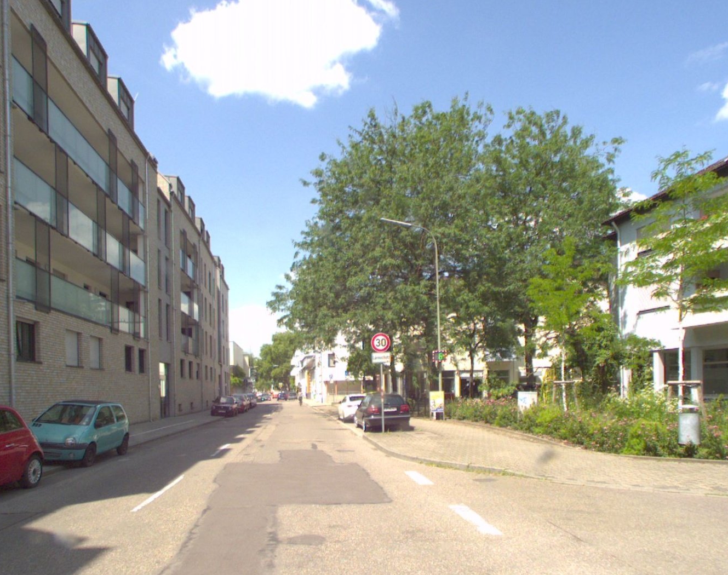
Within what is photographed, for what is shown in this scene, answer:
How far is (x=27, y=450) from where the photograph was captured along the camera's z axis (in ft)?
26.8

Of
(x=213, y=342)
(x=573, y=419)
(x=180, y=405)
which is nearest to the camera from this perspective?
(x=573, y=419)

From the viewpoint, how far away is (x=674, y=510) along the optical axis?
21.7ft

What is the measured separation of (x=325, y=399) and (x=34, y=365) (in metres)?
50.1

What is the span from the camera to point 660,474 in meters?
9.08

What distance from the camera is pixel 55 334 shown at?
16.4 metres

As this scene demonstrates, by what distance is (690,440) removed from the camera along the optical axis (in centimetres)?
1055

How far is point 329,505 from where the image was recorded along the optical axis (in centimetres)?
675

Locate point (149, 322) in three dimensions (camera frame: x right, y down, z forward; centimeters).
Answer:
(-1139, 173, 2709)

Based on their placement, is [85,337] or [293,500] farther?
[85,337]

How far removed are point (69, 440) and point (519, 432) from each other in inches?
503

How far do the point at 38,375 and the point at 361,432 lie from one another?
11277mm

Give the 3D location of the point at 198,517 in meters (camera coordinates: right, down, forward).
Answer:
(-2.10, 2.82, 6.10)

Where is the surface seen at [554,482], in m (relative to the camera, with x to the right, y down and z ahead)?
(3.06, 3.15, 8.66)

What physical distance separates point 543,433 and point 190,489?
10.6 meters

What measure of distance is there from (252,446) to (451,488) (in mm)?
7710

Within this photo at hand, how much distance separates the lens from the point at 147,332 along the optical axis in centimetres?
2680

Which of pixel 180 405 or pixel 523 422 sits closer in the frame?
pixel 523 422

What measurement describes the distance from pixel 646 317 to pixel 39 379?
26572mm

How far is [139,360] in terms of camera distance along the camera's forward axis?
82.3ft

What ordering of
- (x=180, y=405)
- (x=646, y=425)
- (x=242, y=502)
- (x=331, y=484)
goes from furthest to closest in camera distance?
(x=180, y=405)
(x=646, y=425)
(x=331, y=484)
(x=242, y=502)

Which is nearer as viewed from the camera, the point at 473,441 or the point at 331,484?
the point at 331,484

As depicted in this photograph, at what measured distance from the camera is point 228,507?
6513 mm
